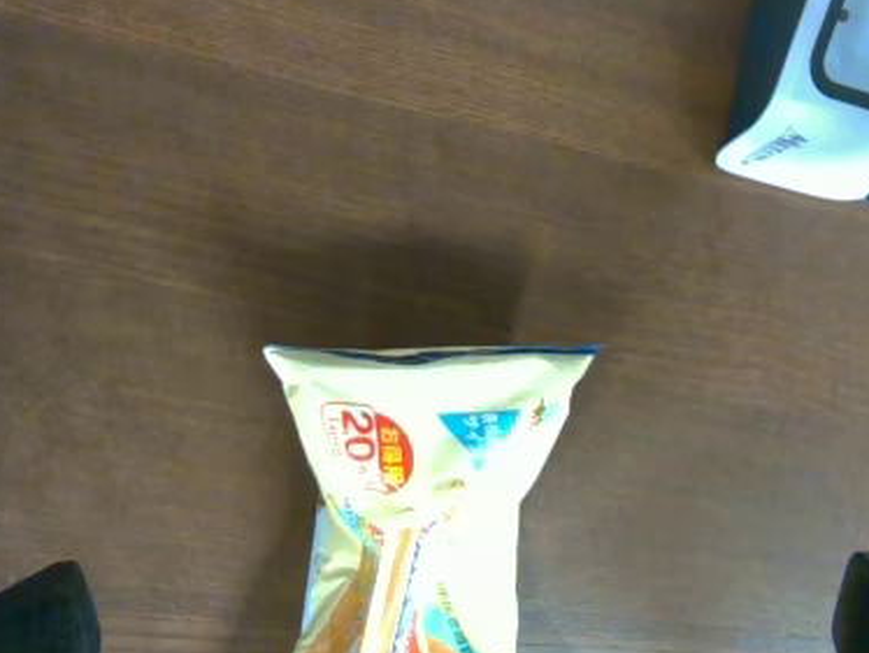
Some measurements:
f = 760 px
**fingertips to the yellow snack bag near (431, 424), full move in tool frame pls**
Left by 1.5 cm; down by 8.4 cm; forward by 17.0 cm.

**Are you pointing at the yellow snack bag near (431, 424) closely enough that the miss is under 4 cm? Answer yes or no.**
No.

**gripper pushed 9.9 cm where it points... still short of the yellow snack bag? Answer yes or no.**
Yes.

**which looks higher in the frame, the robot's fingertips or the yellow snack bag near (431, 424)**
The yellow snack bag near (431, 424).

